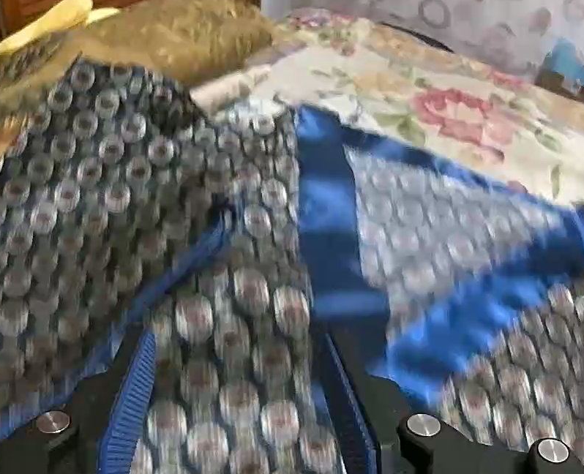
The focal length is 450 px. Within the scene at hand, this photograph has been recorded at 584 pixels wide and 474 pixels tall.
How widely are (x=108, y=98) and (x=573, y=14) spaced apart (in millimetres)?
1898

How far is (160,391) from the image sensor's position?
0.181 m

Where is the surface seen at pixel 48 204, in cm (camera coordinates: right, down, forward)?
(-13.6, -1.8, 22.8)

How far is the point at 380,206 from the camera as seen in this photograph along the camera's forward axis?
11.25 inches

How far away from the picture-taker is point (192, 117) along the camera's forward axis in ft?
1.015

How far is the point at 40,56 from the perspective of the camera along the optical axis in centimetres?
31.5

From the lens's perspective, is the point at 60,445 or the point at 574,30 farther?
the point at 574,30

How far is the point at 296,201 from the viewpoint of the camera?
0.276 meters

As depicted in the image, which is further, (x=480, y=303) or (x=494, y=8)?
(x=494, y=8)

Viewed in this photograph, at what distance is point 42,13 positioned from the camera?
70.7cm

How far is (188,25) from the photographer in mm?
337

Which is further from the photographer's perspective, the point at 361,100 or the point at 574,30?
the point at 574,30

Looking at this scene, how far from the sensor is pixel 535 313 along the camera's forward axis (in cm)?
23.2

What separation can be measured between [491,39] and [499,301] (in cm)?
183.4

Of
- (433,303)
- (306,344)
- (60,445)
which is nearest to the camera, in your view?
(60,445)

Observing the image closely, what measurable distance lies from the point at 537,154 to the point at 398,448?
99.9 cm

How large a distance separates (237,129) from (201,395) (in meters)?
0.197

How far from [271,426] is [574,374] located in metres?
0.161

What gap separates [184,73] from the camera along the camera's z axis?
31.4cm

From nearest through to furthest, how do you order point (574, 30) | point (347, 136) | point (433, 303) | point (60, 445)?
1. point (60, 445)
2. point (433, 303)
3. point (347, 136)
4. point (574, 30)

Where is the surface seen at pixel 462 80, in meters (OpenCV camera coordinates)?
(0.468, -0.412, 1.110)

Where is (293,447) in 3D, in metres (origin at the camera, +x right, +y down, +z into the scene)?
(0.003, 0.086, 0.172)

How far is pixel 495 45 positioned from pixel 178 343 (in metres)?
1.946
